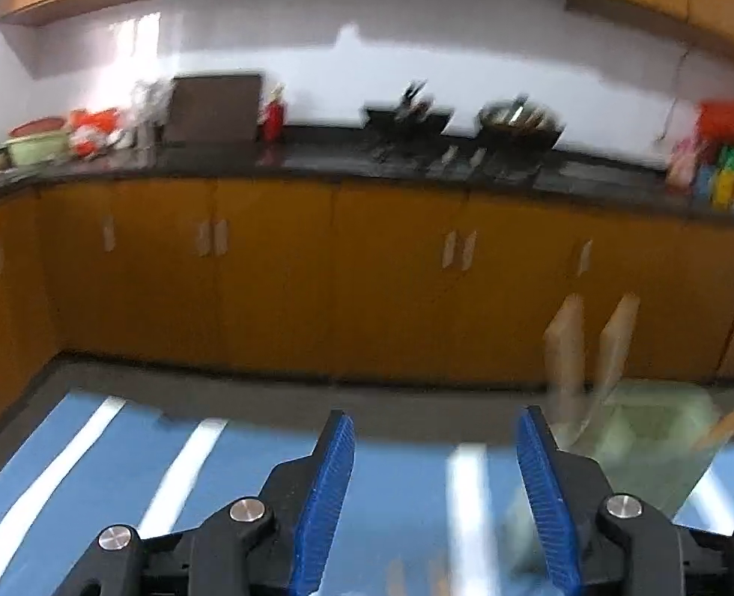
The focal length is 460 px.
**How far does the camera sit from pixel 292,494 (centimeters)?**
8.6

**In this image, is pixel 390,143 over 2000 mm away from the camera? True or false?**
False.

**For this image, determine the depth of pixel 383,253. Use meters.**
1.377

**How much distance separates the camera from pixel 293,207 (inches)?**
52.4

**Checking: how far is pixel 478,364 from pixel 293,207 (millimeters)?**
790

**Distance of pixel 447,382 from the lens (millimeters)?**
1556

